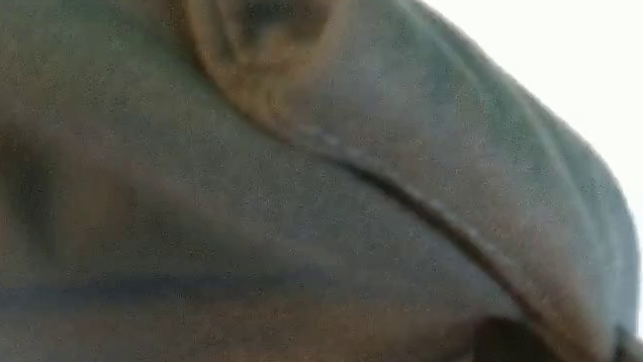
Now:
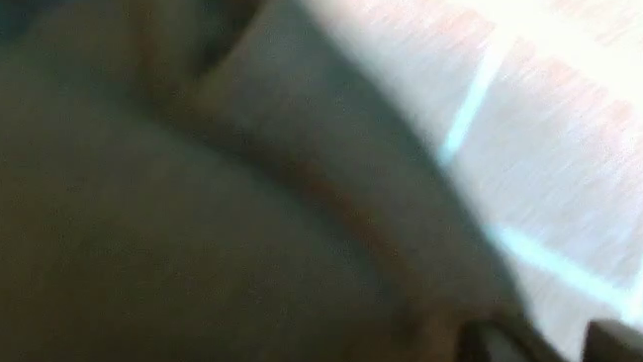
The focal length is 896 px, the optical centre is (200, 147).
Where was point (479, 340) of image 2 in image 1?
on the gripper
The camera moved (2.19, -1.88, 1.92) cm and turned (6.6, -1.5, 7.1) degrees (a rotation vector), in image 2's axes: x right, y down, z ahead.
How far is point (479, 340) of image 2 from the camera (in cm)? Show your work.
Match in image 1: it moves with the camera, so can't triangulate
Estimated depth ≈ 11.1 cm
